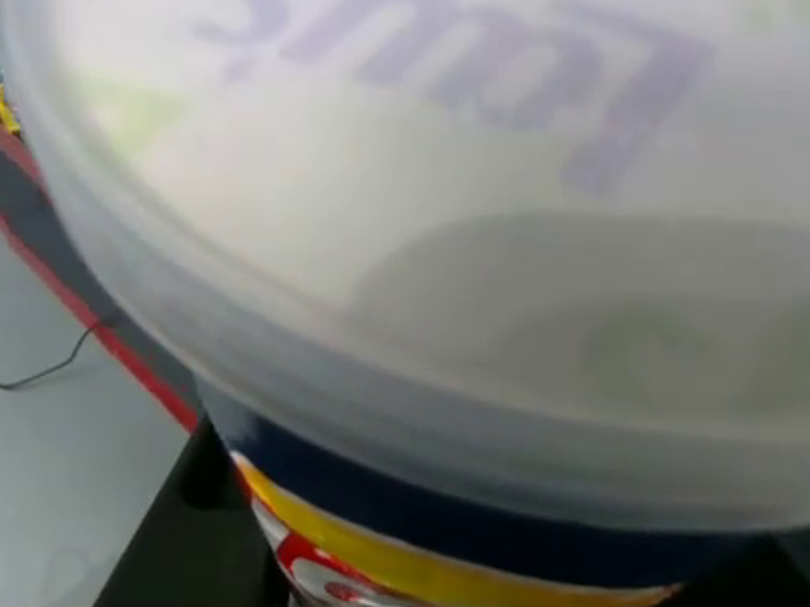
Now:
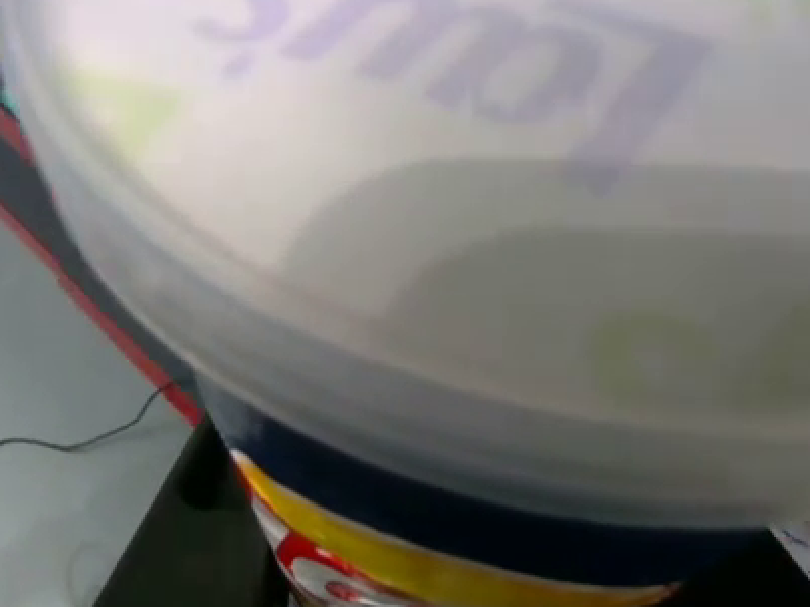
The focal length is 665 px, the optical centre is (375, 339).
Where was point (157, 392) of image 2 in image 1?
[88, 332]
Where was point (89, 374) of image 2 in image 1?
[30, 321]
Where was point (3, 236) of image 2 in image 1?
out of view
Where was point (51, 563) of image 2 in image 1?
out of view
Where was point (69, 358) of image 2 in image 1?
[13, 308]
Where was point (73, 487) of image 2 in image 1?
[10, 417]
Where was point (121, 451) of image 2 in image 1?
[55, 386]
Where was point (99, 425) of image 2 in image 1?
[36, 364]
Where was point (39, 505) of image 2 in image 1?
out of view
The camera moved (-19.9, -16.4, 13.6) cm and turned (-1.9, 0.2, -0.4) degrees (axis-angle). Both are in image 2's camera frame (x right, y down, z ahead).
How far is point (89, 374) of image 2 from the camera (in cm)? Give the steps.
Match in image 1: (30, 321)
Lens distortion: small
Corrected for the turn = (30, 321) rotated by (1.9, -0.2, 0.4) degrees = (27, 296)
Disparity in y = 296 - 374 = -78 px
Pixels from centre = 296 - 339 = -43 px
Depth = (focal length * move down - pixels from centre * move ahead) / disparity = (665 * (-16.4) - (-43) * 13.6) / (-78) = (-10906 - (-584.8)) / (-78) = -10321.2 / (-78) = 132.3 cm
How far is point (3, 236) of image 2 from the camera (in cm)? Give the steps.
Match in image 1: out of view, so can't triangulate
Estimated depth ~ 152.5 cm
